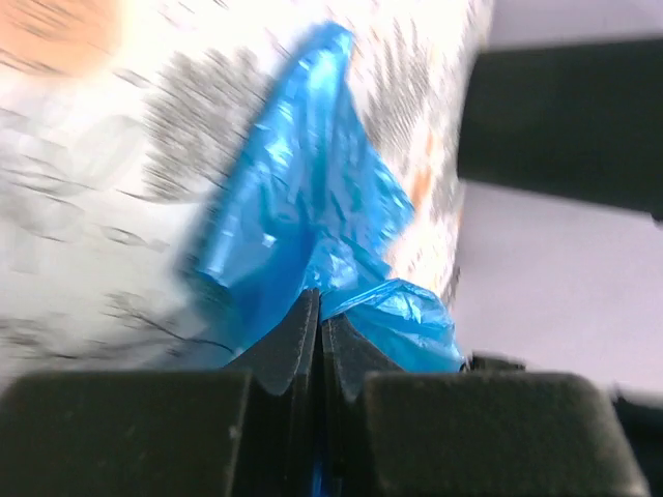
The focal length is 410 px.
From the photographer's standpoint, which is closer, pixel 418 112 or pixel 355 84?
pixel 355 84

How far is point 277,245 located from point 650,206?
1.727 ft

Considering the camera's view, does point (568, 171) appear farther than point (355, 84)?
Yes

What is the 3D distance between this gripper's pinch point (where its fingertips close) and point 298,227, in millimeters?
29

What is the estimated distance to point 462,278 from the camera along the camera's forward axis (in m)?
0.843

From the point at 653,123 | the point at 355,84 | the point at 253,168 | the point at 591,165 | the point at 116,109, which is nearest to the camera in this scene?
the point at 116,109

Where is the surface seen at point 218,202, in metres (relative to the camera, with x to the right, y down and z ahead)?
(-0.033, -0.016, 0.129)

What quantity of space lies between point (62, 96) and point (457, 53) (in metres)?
0.436

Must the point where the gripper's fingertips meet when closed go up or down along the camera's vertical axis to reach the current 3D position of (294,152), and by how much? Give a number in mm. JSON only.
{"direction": "up", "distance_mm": 55}

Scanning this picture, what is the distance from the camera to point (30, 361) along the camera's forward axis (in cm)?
8.4

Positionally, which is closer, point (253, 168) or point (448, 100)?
point (253, 168)

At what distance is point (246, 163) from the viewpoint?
13.3 cm

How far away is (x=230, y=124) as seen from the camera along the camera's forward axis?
0.416ft

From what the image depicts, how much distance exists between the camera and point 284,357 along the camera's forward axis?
0.085m

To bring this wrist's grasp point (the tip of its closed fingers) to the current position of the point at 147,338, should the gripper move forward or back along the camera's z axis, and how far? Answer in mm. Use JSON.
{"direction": "back", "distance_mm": 37}

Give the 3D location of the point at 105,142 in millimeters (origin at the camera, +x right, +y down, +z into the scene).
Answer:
(-49, -25, 90)

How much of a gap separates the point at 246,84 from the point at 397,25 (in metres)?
0.158

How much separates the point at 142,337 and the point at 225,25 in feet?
0.300

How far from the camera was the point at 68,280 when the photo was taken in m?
0.088

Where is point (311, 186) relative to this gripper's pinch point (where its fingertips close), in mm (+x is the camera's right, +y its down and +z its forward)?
(-3, -44, 15)

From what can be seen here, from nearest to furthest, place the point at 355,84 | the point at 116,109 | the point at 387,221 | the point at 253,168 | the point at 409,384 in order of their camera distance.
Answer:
the point at 409,384 < the point at 116,109 < the point at 253,168 < the point at 355,84 < the point at 387,221

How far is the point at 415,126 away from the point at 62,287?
295 mm

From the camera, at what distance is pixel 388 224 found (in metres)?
0.233

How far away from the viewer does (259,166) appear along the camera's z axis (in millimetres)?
135

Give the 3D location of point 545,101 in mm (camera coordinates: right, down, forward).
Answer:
(263, -178, 475)

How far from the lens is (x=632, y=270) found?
70.5 cm
